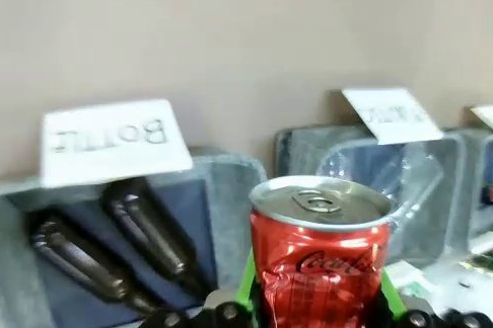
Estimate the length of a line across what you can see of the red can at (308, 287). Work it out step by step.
Physical size ≈ 4.3 cm
Edges: (258, 287), (379, 287)
Size in pixels = 379 − 258 = 121 px
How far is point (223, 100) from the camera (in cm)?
35.5
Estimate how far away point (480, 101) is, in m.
0.612
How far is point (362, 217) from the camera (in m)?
0.124
